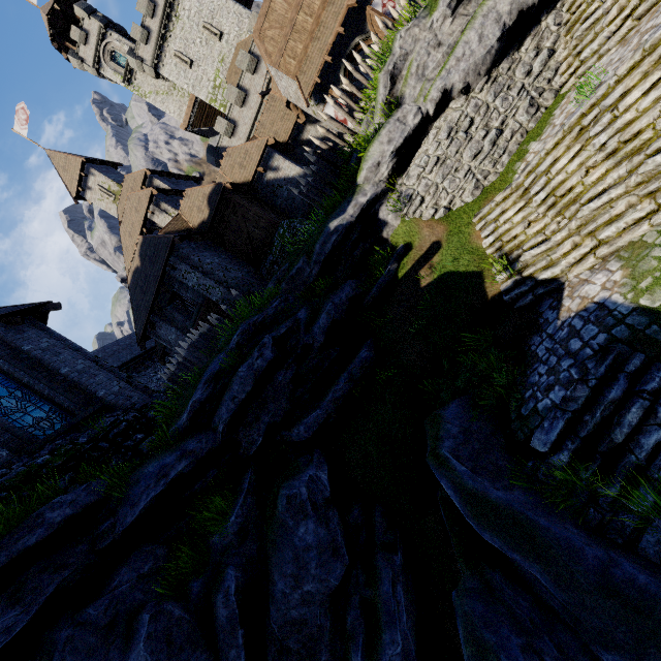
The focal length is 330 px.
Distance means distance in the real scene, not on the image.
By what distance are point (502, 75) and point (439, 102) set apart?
1962mm

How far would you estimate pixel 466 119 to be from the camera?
1066 centimetres

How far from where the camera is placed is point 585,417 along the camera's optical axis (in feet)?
17.9

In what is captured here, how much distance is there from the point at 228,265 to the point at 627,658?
18.5 m

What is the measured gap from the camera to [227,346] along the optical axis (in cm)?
1038

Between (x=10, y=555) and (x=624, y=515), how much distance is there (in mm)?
10481

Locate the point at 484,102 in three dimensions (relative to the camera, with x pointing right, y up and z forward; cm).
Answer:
(492, 726, 1053)

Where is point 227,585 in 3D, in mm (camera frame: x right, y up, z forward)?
(-2169, -5374, 6977)

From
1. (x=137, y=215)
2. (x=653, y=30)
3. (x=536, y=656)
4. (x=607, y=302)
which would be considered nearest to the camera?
(x=536, y=656)

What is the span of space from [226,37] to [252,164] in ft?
89.6

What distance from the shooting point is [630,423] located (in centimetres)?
499

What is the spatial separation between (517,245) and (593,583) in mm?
7488

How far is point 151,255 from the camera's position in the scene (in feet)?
59.4

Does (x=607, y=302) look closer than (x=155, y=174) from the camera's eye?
Yes

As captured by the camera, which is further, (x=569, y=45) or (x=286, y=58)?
(x=286, y=58)

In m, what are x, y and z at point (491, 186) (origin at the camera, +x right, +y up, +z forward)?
(5.24, 4.70, 10.77)

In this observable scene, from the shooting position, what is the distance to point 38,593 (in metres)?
6.20

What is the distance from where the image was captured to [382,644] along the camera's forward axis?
21.0ft

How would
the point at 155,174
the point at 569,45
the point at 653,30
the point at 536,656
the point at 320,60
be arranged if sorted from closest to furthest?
the point at 536,656 < the point at 653,30 < the point at 569,45 < the point at 320,60 < the point at 155,174

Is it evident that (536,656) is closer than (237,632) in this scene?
Yes

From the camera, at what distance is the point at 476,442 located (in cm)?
659

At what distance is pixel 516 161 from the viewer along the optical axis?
10273 mm

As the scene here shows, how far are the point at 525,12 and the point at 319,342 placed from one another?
445 inches
